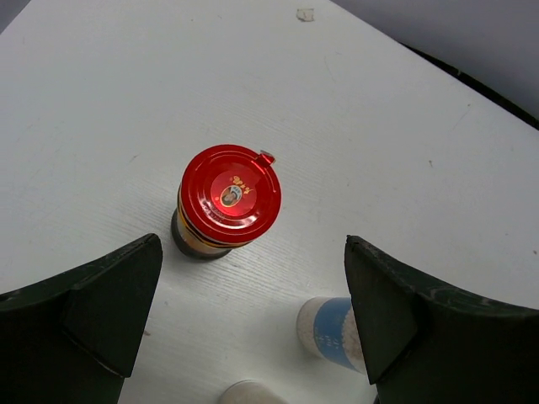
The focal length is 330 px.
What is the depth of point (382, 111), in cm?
44.9
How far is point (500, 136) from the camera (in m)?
0.512
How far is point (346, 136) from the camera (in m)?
0.419
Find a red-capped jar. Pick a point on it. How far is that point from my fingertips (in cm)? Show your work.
Where the fingertips would meet: at (251, 242), depth ≈ 14.9 cm
Red-capped jar: at (229, 193), depth ≈ 20.9 cm
Forward = object depth − fingertip depth = 20.9 − 14.9 = 6.0 cm
Right of the fingertips ≈ -1.6 cm
Down from the fingertips ≈ -2.4 cm
Distance = √(forward² + right² + down²) = √(6.0² + (-1.6)² + (-2.4)²) = 6.7 cm
